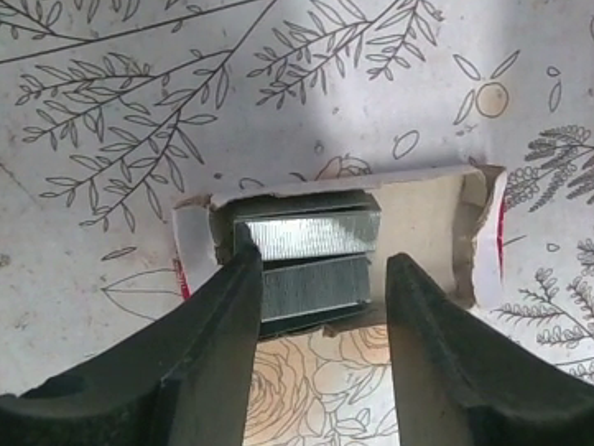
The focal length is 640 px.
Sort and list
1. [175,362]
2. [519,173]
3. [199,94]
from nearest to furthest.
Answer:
[175,362] → [199,94] → [519,173]

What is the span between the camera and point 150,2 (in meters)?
0.134

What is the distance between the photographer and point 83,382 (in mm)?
79

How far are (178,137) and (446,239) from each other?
7.5 cm

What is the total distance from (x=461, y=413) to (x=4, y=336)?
0.120 meters

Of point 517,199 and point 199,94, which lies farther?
point 517,199

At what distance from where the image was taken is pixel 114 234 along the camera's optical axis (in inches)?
5.87

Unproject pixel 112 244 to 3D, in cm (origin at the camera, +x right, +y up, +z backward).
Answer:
(-4.2, -0.5, -15.0)

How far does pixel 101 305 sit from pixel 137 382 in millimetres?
79

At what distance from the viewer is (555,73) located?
16.1cm

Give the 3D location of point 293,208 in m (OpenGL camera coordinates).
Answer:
(-0.001, 0.004, -0.147)

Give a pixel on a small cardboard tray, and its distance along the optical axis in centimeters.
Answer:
[438, 227], 16.7 centimeters

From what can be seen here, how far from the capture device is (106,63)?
13.7cm

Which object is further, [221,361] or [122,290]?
[122,290]

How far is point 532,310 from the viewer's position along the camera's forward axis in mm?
184

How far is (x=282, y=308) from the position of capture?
0.152m

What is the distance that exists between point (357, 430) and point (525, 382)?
115mm

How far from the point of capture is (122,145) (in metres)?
0.143
